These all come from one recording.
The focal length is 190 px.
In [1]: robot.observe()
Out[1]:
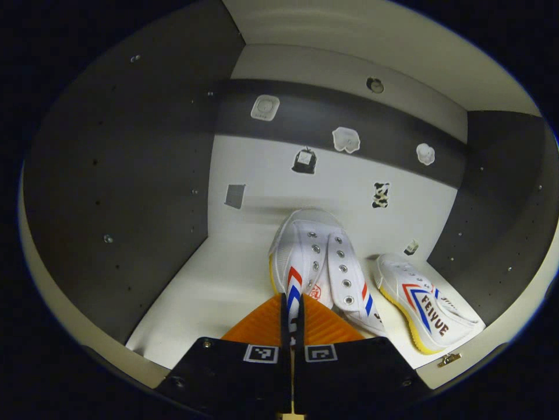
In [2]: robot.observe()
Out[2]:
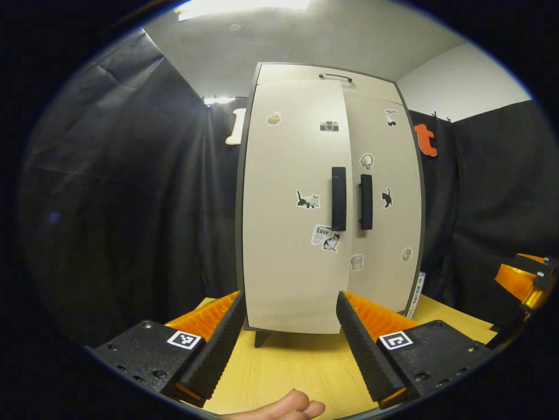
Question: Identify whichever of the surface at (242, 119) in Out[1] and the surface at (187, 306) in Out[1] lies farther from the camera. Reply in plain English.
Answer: Of the surface at (242, 119) in Out[1] and the surface at (187, 306) in Out[1], the one with the larger depth is the surface at (242, 119) in Out[1].

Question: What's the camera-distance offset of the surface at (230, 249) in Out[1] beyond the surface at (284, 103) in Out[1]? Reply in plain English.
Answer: The surface at (230, 249) in Out[1] sits deeper in the scene than the surface at (284, 103) in Out[1], by 8.5 cm.

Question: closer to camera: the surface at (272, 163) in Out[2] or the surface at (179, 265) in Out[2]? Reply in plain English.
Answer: The nearer to the camera, of the surface at (272, 163) in Out[2] and the surface at (179, 265) in Out[2], is the surface at (272, 163) in Out[2].

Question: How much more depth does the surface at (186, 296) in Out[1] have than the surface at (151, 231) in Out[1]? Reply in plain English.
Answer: How much farther the surface at (186, 296) in Out[1] is than the surface at (151, 231) in Out[1] from the camera: 2.5 cm.

